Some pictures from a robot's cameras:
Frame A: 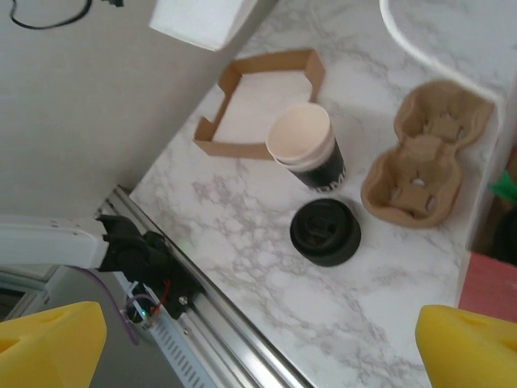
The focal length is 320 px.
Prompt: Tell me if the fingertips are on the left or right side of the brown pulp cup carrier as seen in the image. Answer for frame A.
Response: left

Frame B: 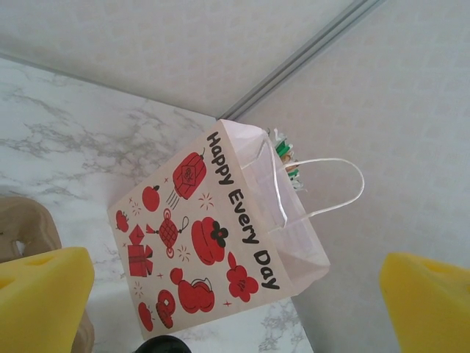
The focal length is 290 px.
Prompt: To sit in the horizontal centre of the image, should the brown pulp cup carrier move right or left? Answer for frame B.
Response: right

